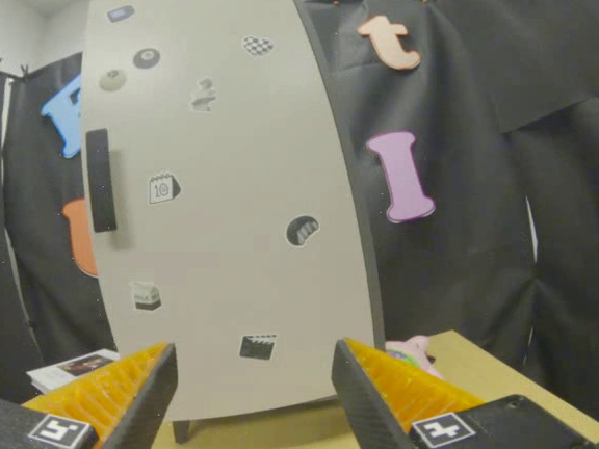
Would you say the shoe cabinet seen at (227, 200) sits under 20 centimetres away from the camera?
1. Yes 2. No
2.
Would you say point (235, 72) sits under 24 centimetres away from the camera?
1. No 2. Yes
1.
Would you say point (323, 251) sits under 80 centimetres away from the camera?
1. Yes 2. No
1.
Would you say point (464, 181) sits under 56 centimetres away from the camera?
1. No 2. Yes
1.
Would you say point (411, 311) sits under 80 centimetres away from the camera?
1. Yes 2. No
2.
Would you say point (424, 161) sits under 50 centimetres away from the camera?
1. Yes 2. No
2.
